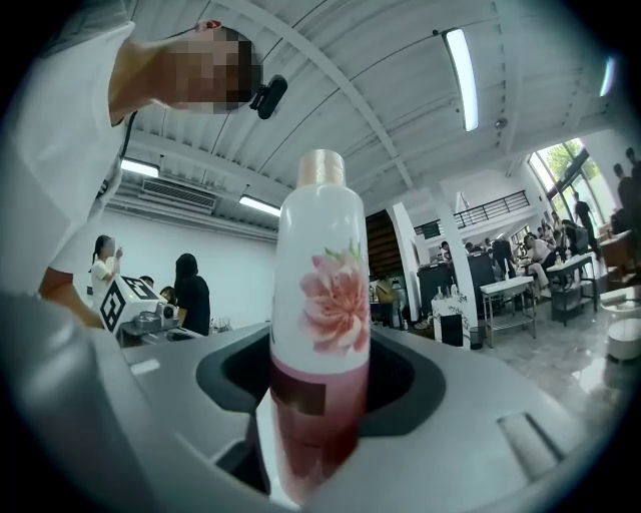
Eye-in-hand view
How far away from the viewer does point (422, 228) sit?
Answer:
7.00 m
Please estimate how far point (423, 310) lies from point (245, 176).
Answer:
3.55 m
Is point (186, 221) or is point (410, 133) the farther one from the camera?
Answer:
point (186, 221)
Tell which is farther away: point (266, 290) or point (245, 176).
Answer:
point (266, 290)
Is point (423, 310) less than 4.9 m out from the lens? Yes or no?
Answer:
yes
Where along the depth axis is point (449, 304), counting from the camera?
Answer:
1.50 m
